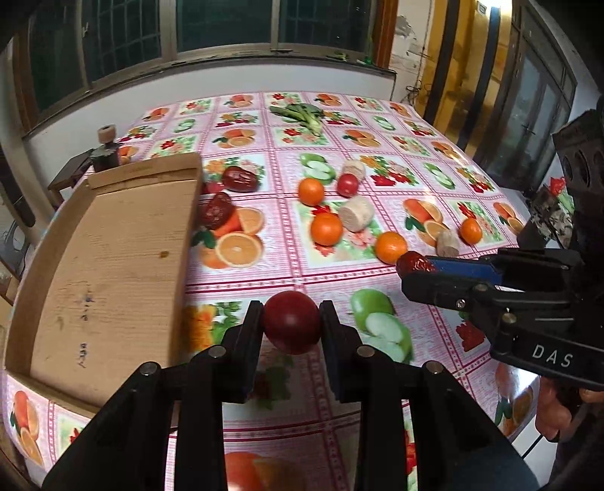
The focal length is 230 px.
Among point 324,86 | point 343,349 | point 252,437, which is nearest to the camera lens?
point 343,349

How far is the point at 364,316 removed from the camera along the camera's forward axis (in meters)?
0.183

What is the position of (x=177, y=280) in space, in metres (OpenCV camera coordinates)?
(-0.084, 0.024, 0.158)

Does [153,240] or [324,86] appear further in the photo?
[324,86]

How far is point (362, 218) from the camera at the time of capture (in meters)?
0.229

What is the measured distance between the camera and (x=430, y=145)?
458 millimetres

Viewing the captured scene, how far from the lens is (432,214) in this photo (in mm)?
279

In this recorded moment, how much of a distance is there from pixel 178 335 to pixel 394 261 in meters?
0.198

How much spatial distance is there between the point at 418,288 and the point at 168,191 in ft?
0.980

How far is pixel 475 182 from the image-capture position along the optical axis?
0.370 meters

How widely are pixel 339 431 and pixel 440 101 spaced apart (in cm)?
170.1

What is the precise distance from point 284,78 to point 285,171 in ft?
3.810

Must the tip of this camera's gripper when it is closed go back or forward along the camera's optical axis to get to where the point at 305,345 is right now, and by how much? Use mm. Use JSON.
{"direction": "back", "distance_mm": 28}

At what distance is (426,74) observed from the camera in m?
1.045

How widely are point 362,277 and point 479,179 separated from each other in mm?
431

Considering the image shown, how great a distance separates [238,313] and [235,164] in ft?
0.765

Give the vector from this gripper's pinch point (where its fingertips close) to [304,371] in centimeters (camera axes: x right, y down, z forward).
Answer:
(1.0, 5.5, 2.1)

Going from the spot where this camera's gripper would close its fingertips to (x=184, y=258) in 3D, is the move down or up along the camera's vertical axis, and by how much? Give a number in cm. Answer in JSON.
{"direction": "up", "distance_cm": 2.6}

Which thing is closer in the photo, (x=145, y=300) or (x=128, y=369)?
(x=128, y=369)

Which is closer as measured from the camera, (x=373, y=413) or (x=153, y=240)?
(x=373, y=413)

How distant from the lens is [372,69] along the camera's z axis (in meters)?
1.058

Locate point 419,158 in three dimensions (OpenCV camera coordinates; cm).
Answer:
(26.2, -18.2, 39.6)

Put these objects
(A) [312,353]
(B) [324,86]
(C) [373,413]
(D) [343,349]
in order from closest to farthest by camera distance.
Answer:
(C) [373,413] → (D) [343,349] → (A) [312,353] → (B) [324,86]

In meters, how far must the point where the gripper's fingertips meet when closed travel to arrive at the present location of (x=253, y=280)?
0.077

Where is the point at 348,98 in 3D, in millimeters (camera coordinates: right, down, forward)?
(176, -452, 584)

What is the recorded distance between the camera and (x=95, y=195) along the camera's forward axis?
0.265 metres

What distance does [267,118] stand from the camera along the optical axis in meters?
0.468
